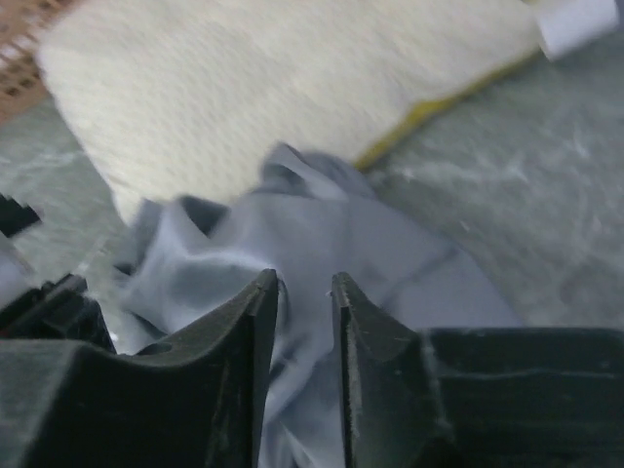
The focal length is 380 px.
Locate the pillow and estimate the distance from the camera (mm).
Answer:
(274,88), 369 mm

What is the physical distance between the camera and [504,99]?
1.330 ft

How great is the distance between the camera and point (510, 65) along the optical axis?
36.2 cm

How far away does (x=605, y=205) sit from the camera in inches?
14.39

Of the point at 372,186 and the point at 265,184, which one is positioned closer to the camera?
the point at 265,184

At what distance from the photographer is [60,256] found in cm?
44.4

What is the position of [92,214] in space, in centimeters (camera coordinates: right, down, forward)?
(-26.9, -1.9, 45.0)

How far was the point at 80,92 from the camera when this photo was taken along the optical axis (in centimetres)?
38.7

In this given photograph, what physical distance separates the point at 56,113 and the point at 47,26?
10.4 centimetres

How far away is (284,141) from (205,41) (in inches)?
5.59

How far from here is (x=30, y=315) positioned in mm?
166

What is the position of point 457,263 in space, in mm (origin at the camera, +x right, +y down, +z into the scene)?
(130, 30, 358)

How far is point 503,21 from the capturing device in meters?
0.33

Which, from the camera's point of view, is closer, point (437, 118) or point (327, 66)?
point (327, 66)

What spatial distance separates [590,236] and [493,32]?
0.688 ft

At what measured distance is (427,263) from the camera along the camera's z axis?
34.8cm

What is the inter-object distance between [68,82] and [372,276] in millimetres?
369
